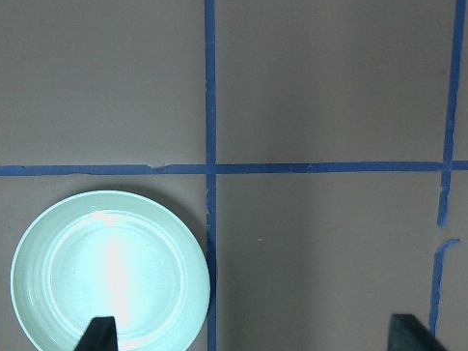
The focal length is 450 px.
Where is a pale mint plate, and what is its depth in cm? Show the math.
Position in the image: (105, 253)
Opposite edges: (12, 260), (207, 305)
Apparent size = sqrt((207 - 12)^2 + (305 - 260)^2) = 200 px
Physical size: about 19.8 cm
Distance = focal length * physical size / apparent size = 450 * 19.8 / 200 = 44.5 cm
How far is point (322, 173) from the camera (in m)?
0.46
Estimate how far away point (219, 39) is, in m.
0.43
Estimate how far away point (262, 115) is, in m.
0.45
